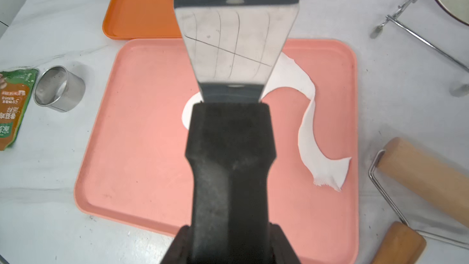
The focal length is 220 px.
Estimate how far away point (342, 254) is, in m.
0.237
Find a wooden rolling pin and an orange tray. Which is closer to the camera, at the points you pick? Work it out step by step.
Wooden rolling pin: pixel (468, 201), depth ≈ 19.7 cm
Orange tray: pixel (139, 13), depth ≈ 41.7 cm
Comparison: 19.7 < 41.7
Closer: wooden rolling pin
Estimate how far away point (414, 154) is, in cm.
21.6
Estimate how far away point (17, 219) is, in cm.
33.9
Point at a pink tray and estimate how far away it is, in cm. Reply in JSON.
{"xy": [134, 182], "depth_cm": 31.4}
